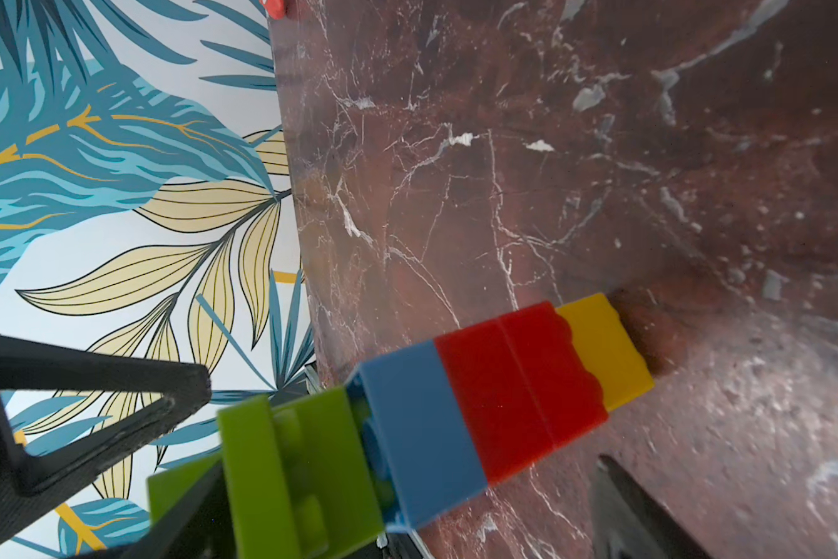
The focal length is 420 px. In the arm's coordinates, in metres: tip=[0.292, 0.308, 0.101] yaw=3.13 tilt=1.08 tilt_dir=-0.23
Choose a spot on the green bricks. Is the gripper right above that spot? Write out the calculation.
Green bricks: at (296, 472)
Going straight down, the gripper lands at: (625, 383)
Offset right in the picture ≈ -0.003 m
Offset up in the picture ≈ 0.009 m, ignoring height (the point only appears below the landing spot because of the viewpoint)
Picture right, in the arm's axes = (cos(yaw), sin(yaw)) = (cos(3.13), sin(3.13)) = (-1.000, 0.012)
Picture up, in the arm's axes = (-sin(yaw), cos(yaw)) = (-0.012, -1.000)
Move = offset right · picture right + offset up · picture up = -0.003 · (-1.000, 0.012) + 0.009 · (-0.012, -1.000) = (0.003, -0.009) m
New position = tip + move = (0.292, 0.308) + (0.003, -0.009) = (0.295, 0.299) m
Length of the move = √(0.003² + (-0.009)²) = 0.009 m
Lined up (within 0.02 m)? 0.009 < 0.02, so yes
